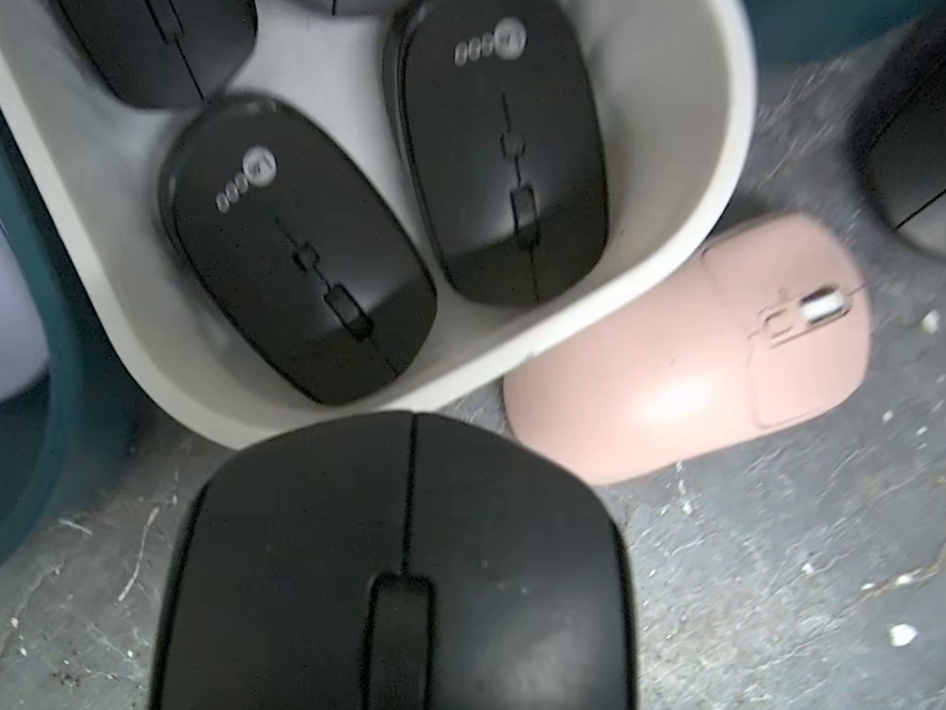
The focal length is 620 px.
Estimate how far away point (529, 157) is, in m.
0.178
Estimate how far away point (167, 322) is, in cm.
16.5
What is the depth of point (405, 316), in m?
0.187
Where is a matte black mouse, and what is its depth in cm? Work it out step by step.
Pixel: (284, 229)
Opposite edges: (221, 308), (372, 185)
Apparent size = √((372 − 221)² + (308 − 185)²) = 195 px
Real size ≈ 5.5 cm
Distance = focal length × real size ÷ apparent size = 620 × 5.5 ÷ 195 = 17.5 cm
